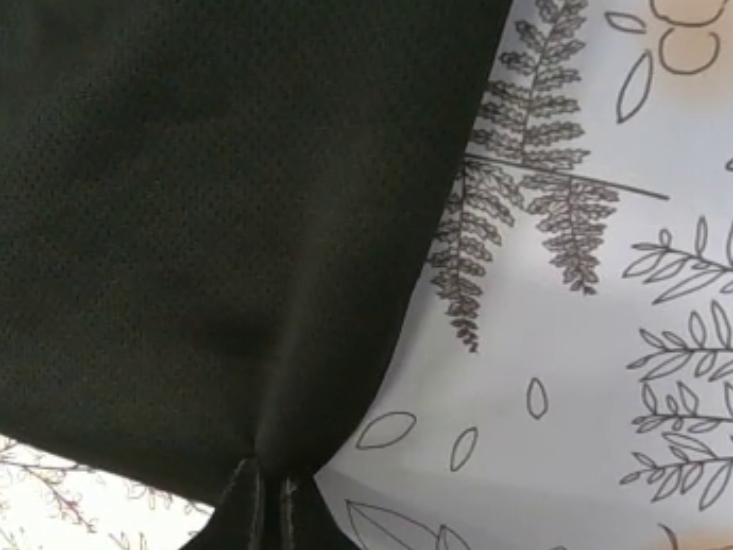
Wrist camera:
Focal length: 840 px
I'd like to know which is nearer the camera: pixel (190, 470) or pixel (502, 149).
(1) pixel (502, 149) (2) pixel (190, 470)
(1) pixel (502, 149)
depth of pixel (651, 502)
(1) 0.255 m (2) 0.125 m (3) 0.061 m (4) 0.520 m
(2) 0.125 m
Tell me which of pixel (30, 215) and pixel (708, 22) is more distant from the lens.
(1) pixel (708, 22) (2) pixel (30, 215)
(2) pixel (30, 215)
How far is pixel (94, 302) from where the picture was taken?
(1) 0.704 m (2) 0.327 m (3) 0.152 m
(3) 0.152 m
Check whether the distance from the camera to pixel (81, 461) exceeds 0.3 m.
(1) Yes (2) No
(2) No
